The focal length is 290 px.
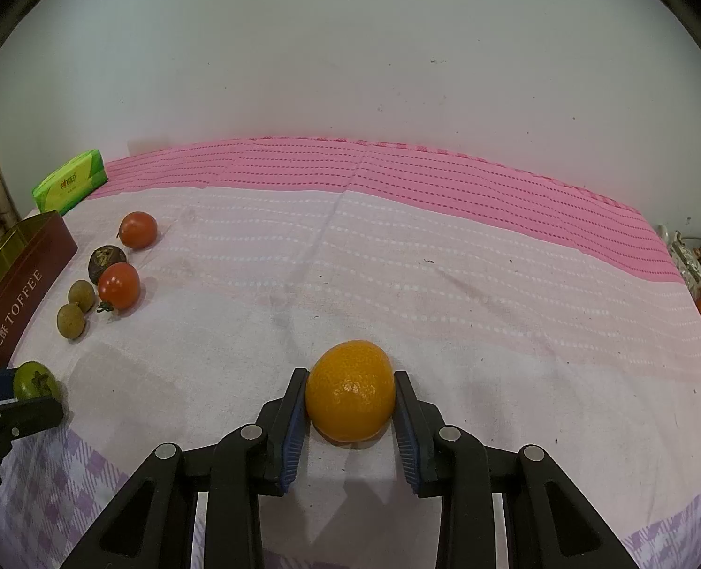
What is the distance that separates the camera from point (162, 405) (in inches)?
4.34

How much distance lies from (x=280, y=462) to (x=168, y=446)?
35 mm

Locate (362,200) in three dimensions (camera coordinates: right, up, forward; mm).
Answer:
(10, 70, 234)

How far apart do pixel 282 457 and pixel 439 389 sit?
8.3 centimetres

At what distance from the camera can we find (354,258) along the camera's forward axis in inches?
7.22

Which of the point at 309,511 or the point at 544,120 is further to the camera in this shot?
the point at 544,120

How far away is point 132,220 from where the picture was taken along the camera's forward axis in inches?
7.06

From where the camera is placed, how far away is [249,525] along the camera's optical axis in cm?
4.2

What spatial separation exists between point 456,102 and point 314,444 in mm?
372

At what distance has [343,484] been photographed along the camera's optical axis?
0.094m

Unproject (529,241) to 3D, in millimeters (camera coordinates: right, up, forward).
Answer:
(156, 40, 215)

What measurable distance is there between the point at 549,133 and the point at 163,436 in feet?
1.561

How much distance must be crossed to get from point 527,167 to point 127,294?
1.480ft

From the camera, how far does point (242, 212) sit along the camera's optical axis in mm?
223

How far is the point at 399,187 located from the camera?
0.258 m

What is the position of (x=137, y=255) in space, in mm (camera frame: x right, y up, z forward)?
(-172, 26, 187)

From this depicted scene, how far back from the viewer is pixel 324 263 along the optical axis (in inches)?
7.06

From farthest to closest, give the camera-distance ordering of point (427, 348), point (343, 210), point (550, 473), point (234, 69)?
point (234, 69)
point (343, 210)
point (427, 348)
point (550, 473)

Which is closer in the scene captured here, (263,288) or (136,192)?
(263,288)

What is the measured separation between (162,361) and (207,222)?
128 millimetres

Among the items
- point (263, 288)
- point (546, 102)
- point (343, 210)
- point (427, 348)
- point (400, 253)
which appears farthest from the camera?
point (546, 102)

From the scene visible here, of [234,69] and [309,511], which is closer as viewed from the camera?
[309,511]

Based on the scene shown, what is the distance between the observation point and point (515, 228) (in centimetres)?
22.6
